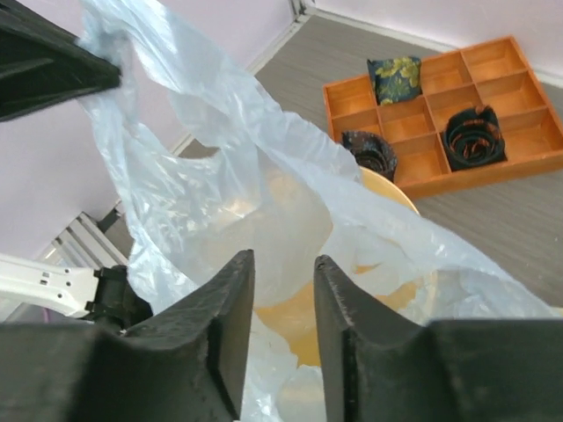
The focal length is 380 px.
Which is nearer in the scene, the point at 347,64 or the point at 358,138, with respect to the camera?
the point at 358,138

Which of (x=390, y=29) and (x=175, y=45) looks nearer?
(x=175, y=45)

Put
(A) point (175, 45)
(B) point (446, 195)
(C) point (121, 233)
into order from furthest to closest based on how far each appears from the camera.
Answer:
(C) point (121, 233), (B) point (446, 195), (A) point (175, 45)

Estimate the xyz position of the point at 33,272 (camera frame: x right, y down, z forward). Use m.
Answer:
(-0.318, 0.080, 0.492)

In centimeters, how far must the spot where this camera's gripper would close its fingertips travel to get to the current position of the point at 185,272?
10.2

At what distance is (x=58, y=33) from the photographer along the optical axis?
21.9 centimetres

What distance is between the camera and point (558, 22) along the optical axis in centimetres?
59.8

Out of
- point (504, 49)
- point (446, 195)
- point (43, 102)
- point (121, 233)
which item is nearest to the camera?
point (43, 102)

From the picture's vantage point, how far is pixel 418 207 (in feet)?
2.022

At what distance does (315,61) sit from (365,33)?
0.127 meters

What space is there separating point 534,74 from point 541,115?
3.02 inches

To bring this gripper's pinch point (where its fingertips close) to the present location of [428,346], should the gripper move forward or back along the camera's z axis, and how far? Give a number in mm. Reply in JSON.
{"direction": "back", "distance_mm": 114}

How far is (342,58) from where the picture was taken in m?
0.829

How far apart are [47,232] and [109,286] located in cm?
35.0

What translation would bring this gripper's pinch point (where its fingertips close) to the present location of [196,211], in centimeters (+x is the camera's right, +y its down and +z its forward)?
(-5.4, -2.0, 9.2)

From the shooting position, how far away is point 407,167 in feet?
2.136

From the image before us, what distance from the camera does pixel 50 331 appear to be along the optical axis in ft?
0.113

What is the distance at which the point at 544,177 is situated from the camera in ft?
1.891

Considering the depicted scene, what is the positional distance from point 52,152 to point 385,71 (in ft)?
2.070

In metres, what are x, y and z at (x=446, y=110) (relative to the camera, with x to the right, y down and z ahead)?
(0.295, -0.180, 0.674)

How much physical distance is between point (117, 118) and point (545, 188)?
605 mm

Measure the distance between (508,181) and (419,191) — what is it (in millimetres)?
140

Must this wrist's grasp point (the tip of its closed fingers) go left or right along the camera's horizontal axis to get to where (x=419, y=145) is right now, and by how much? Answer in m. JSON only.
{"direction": "right", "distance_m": 0.234}

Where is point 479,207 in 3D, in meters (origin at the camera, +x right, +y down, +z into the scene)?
(0.311, -0.006, 0.586)

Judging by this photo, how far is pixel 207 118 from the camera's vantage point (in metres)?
0.210

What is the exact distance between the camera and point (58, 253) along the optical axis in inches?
31.43

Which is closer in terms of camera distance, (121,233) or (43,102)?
(43,102)
